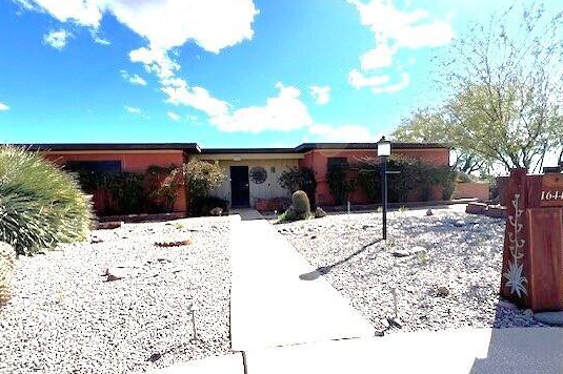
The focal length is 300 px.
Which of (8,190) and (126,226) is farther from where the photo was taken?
(126,226)

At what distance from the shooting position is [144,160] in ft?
39.1

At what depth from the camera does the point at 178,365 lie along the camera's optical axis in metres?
2.41

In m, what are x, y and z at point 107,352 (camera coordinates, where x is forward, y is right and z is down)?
(2.62, -1.48, 1.41)

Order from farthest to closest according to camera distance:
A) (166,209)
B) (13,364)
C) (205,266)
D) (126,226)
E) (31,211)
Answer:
(166,209) → (126,226) → (31,211) → (205,266) → (13,364)

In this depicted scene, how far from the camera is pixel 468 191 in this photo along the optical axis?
1522 cm

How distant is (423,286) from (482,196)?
1408 centimetres

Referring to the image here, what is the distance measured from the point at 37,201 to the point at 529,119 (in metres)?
12.5

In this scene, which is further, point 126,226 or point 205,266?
point 126,226

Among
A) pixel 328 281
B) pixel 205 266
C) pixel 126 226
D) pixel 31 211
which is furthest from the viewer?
pixel 126 226

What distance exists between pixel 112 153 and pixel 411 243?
11081 millimetres

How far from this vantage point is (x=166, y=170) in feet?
38.5

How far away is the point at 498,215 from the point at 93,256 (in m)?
10.1

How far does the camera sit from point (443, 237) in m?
6.49

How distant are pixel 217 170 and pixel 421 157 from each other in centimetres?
923

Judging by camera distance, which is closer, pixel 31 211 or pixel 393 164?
pixel 31 211

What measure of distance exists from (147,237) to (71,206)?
6.19 feet

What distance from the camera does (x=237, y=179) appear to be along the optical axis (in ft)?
48.8

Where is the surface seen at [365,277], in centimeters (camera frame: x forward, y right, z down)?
(434, 120, 129)

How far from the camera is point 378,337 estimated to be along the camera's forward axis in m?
2.72

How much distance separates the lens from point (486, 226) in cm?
747

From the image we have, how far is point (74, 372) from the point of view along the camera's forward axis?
2362 millimetres

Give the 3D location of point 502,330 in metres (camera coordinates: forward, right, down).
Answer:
(2.78, 2.01, 1.30)
